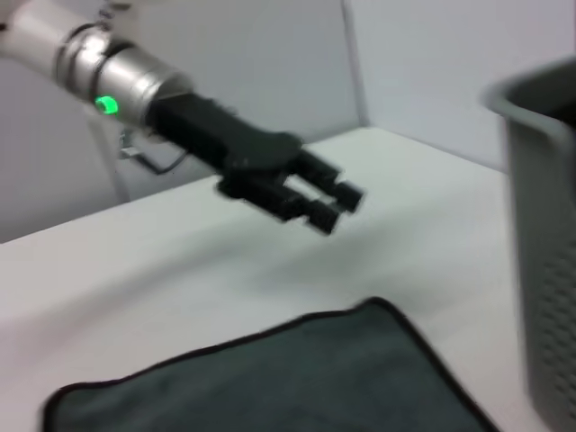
Tell me the distance from the camera to the spot at (467, 193). [centimetres] Reply in plain English.
Along the camera's viewing axis, the spot at (467, 193) is 62.2 centimetres out.
Tell me the distance from the camera to the spot at (49, 259). [centimetres] Reply in plain English.
Along the camera's viewing axis, the spot at (49, 259) is 64.8 centimetres out.
Tell me the distance from the camera to the spot at (480, 41). [centimetres] Reply in plain English.
Along the camera's viewing axis, the spot at (480, 41) is 60.6 centimetres out.
Tell me the distance from the camera to the spot at (509, 323). [centimetres] Reply in plain English.
Along the camera's viewing axis, the spot at (509, 323) is 42.8 centimetres out.
